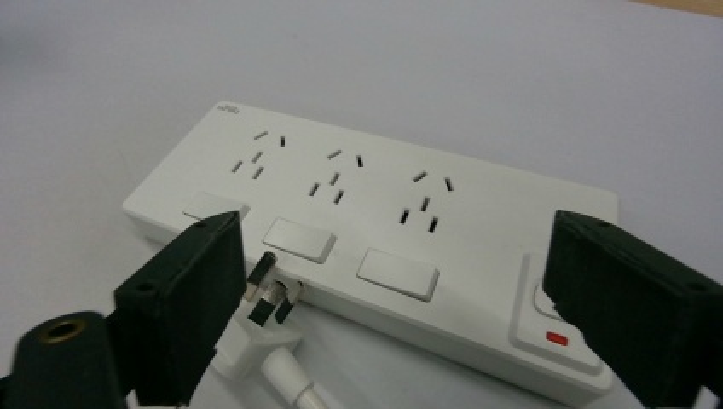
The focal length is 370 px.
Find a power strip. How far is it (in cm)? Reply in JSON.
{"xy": [375, 195], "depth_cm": 16.9}
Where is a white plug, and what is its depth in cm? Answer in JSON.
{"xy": [266, 314], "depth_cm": 13.2}
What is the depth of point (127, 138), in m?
0.246
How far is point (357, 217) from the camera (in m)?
0.162
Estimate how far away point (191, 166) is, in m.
0.190
